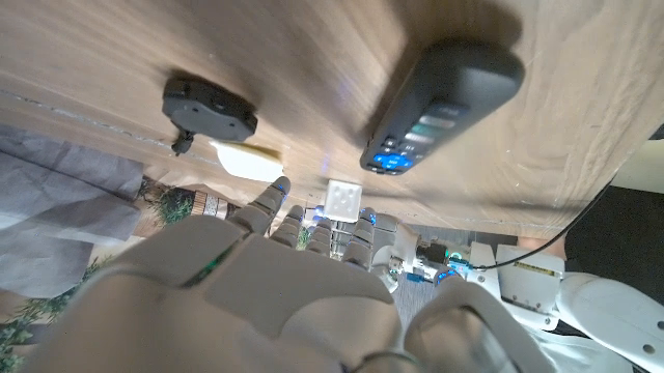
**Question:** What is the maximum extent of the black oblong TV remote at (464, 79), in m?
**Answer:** 0.082 m

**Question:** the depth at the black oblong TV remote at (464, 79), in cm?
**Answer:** 8.7 cm

